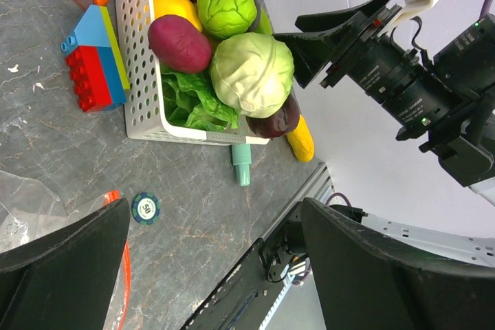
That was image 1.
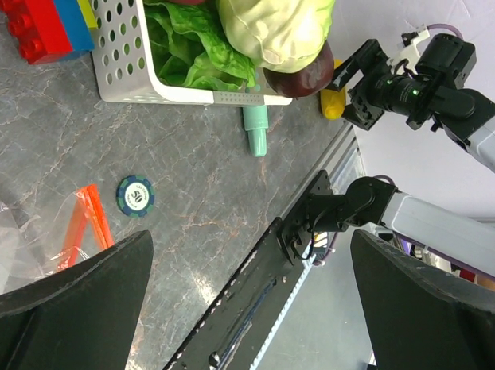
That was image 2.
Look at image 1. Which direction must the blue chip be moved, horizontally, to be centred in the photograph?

Right

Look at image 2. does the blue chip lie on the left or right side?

Left

